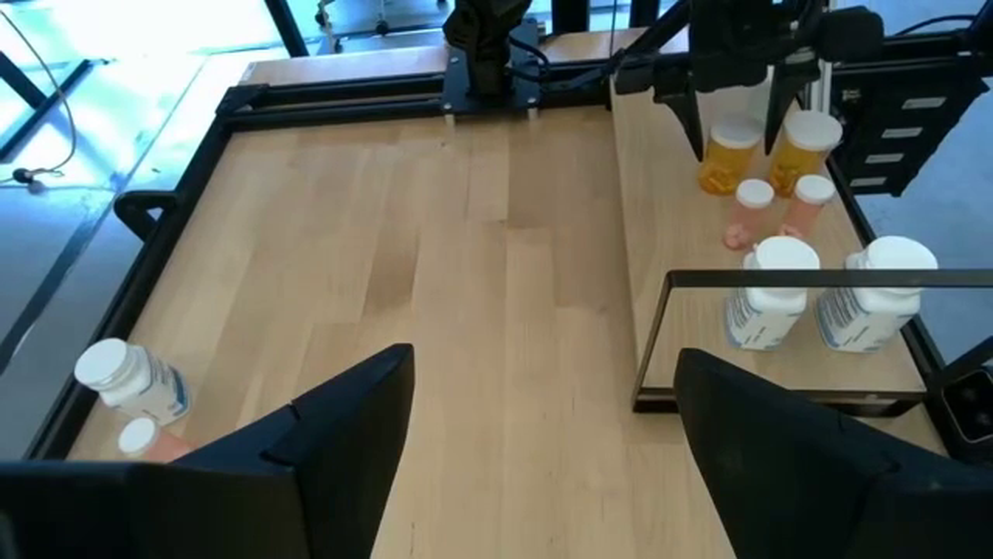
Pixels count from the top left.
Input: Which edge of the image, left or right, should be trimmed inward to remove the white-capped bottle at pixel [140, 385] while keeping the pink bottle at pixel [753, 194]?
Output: left
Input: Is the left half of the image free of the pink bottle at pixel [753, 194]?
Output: yes
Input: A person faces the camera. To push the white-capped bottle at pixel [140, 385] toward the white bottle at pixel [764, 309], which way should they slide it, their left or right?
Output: left
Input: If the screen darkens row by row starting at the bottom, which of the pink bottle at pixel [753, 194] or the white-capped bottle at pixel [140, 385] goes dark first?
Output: the white-capped bottle
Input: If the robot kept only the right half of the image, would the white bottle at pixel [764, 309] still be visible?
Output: yes
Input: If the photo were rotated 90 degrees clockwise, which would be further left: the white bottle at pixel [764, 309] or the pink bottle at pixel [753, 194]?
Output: the white bottle
